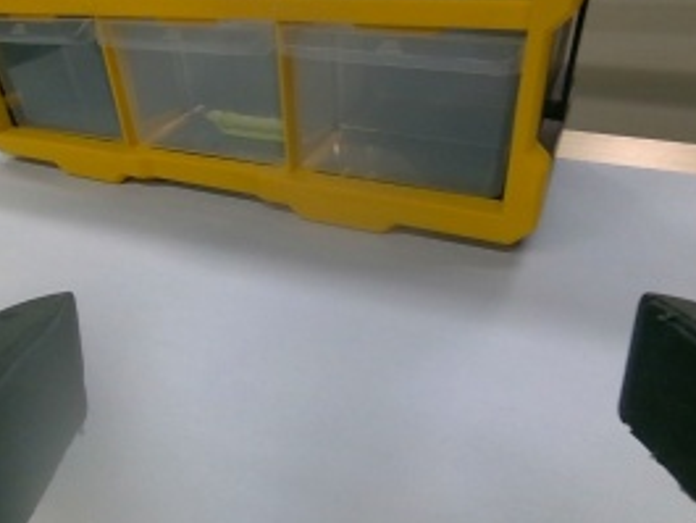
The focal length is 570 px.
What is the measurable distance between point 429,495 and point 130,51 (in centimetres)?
29.6

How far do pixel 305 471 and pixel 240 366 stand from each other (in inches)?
2.35

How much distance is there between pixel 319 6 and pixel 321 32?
0.012 meters

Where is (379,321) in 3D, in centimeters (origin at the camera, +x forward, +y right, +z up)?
(25.9, 1.4, -2.7)

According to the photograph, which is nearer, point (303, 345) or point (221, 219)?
point (303, 345)

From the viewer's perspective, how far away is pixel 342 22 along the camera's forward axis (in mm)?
271

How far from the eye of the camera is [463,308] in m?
0.266

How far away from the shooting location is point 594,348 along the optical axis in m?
0.244

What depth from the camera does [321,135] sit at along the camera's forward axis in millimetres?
318

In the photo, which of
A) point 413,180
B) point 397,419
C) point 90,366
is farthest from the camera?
point 413,180

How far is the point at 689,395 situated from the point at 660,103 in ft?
4.441

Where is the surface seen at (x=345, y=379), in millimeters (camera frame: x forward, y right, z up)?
(230, -1, -48)

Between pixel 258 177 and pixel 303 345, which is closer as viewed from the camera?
pixel 303 345

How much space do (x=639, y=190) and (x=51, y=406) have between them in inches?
13.87

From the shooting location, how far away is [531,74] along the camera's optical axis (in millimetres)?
250

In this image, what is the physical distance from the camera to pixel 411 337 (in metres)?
0.250

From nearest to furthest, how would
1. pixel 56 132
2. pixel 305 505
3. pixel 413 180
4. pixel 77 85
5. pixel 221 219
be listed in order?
1. pixel 305 505
2. pixel 413 180
3. pixel 221 219
4. pixel 77 85
5. pixel 56 132

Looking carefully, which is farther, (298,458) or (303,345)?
(303,345)

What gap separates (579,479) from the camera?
19.2 cm

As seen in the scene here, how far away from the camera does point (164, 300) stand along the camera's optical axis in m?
0.274

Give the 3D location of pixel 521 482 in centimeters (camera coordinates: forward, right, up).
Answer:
(19.1, 5.7, -7.3)

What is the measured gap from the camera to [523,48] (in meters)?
0.247

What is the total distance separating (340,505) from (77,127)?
324 millimetres
